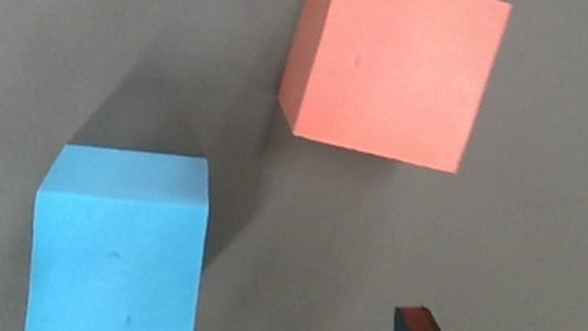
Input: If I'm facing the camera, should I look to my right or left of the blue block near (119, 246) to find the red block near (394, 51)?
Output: left
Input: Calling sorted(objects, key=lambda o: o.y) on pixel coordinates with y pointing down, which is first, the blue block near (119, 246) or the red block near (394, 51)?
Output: the red block
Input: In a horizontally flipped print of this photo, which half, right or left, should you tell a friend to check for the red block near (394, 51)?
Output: left
